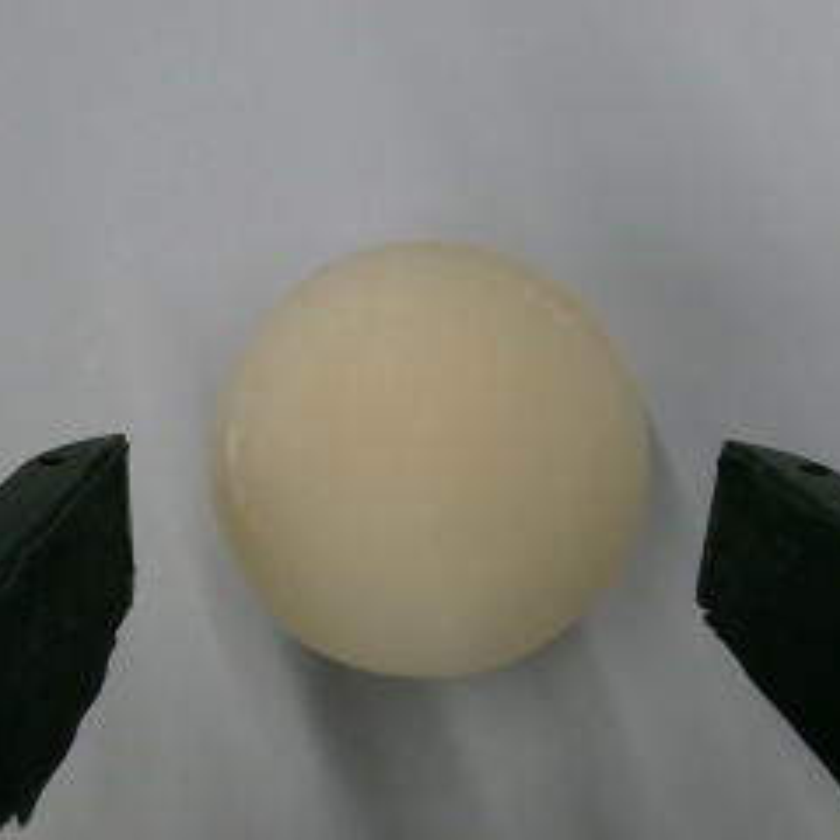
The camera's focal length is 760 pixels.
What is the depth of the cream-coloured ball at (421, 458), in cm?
11.0
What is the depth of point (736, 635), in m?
0.086
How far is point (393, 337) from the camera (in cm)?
11.1
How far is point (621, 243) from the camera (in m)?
0.149
